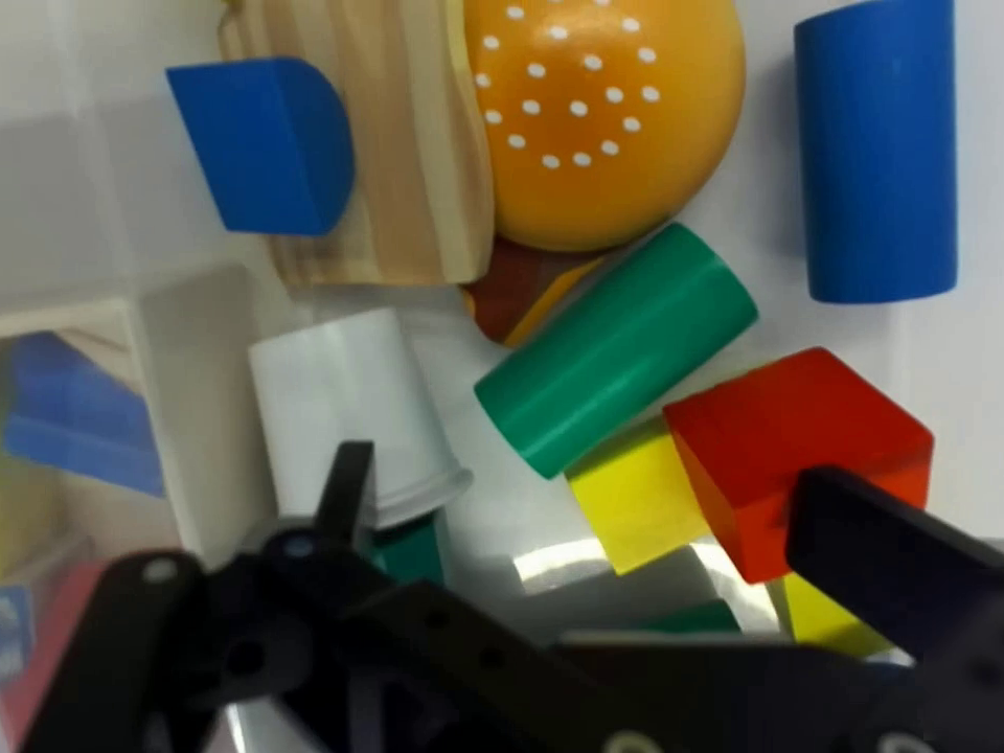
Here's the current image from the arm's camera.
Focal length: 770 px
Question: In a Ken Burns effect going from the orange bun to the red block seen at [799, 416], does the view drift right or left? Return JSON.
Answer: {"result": "right"}

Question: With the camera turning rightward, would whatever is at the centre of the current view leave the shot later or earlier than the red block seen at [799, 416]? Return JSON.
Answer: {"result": "earlier"}

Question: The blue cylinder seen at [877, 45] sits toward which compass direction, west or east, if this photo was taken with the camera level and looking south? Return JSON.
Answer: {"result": "west"}

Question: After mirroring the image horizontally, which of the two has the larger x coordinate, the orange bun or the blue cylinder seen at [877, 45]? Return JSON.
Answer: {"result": "the orange bun"}

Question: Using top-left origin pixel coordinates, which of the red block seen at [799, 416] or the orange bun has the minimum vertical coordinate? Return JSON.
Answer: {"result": "the orange bun"}

